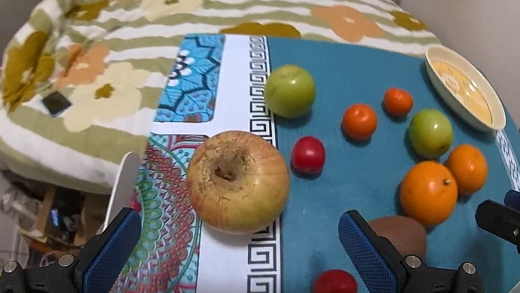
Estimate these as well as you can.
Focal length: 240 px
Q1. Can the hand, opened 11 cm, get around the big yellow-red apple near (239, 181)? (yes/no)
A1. yes

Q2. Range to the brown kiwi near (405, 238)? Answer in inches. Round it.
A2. 5 in

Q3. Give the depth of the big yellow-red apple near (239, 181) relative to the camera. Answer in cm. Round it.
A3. 14 cm

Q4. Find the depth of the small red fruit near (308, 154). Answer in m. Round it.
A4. 0.19 m

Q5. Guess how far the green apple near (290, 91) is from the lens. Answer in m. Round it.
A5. 0.21 m

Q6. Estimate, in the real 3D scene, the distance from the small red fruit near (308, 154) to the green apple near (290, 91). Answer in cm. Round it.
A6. 6 cm

